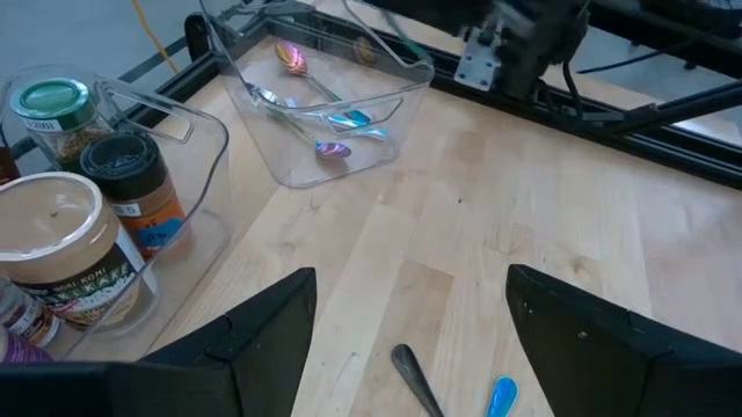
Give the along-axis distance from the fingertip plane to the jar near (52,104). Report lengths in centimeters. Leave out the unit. 15.8
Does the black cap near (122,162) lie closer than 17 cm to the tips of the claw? nope
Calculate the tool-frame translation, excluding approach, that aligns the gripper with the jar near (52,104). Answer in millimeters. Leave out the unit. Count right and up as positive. (-224, 38)
